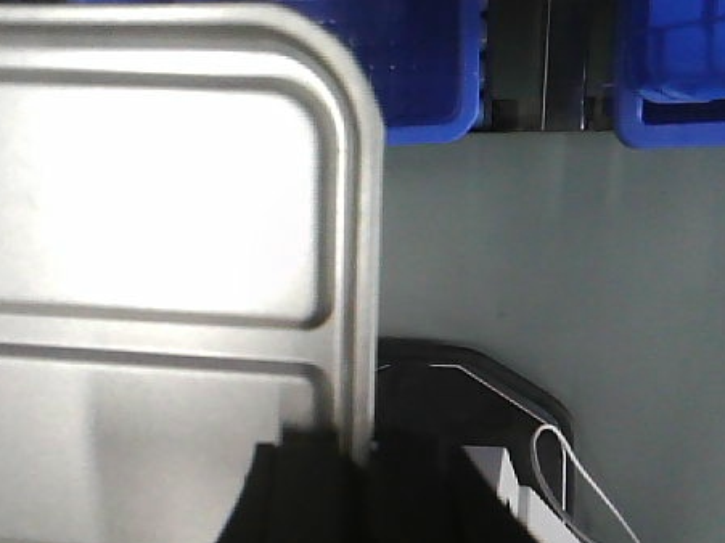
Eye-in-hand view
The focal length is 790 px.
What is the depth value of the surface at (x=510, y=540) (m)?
0.09

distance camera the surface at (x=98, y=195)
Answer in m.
0.14

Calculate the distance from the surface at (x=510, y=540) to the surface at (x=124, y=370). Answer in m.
0.08

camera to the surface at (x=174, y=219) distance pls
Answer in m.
0.14

